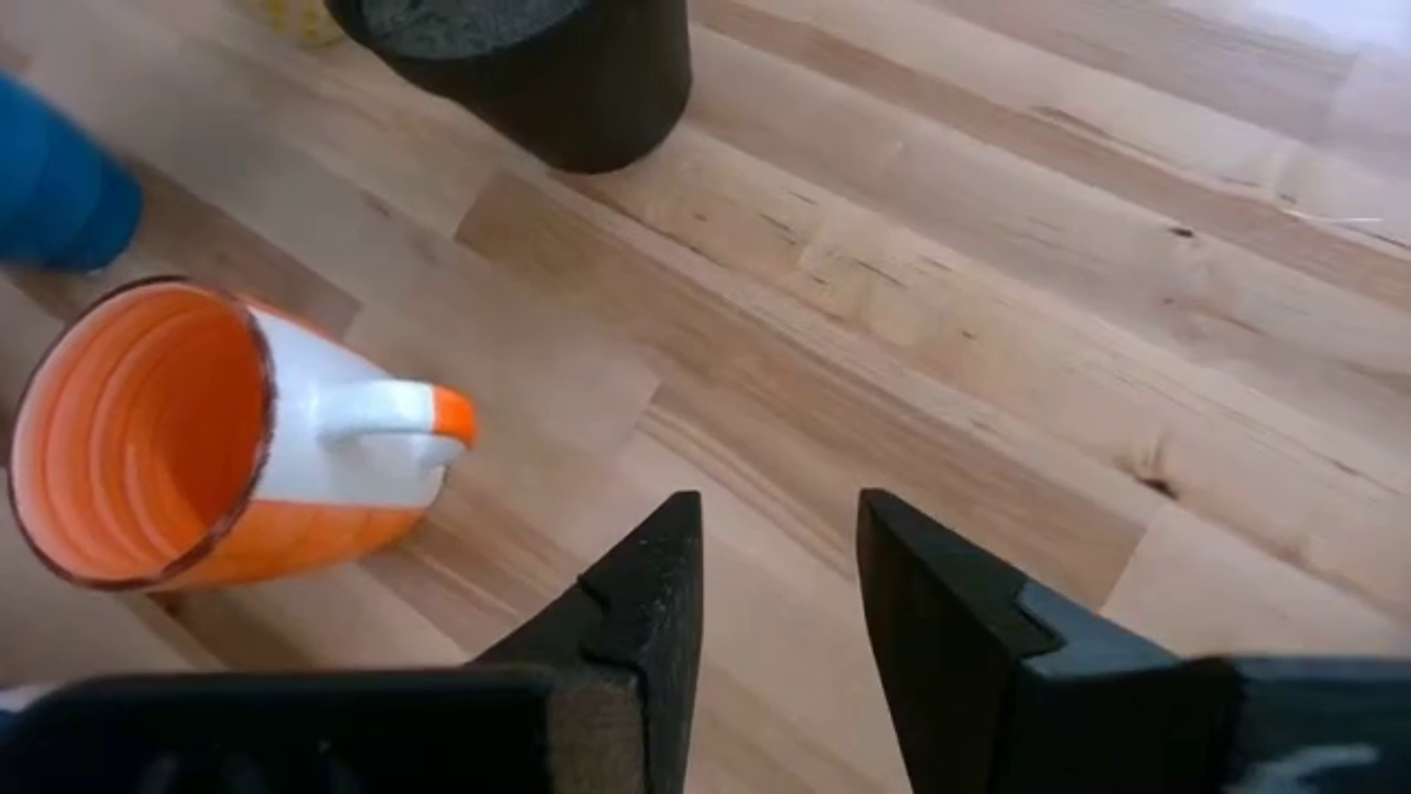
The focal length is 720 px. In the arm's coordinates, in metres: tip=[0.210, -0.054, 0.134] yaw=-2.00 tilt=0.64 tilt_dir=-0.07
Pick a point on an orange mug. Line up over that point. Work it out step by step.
Orange mug: pixel (153, 442)
Spot straight below the gripper: (857, 550)
Offset right in the picture ≈ -0.217 m
Offset up in the picture ≈ 0.033 m
Picture right, in the arm's axes = (cos(yaw), sin(yaw)) = (cos(-2.00), sin(-2.00)) = (-0.416, -0.909)
Picture up, in the arm's axes = (-sin(yaw), cos(yaw)) = (0.909, -0.416)
Move = offset right · picture right + offset up · picture up = -0.217 · (-0.416, -0.909) + 0.033 · (0.909, -0.416) = (0.120, 0.184) m
New position = tip + move = (0.210, -0.054) + (0.120, 0.184) = (0.330, 0.130) m
Length of the move = √(0.120² + 0.184²) = 0.220 m
Lined up before the move (within 0.02 m)? 0.220 ≥ 0.02, so no
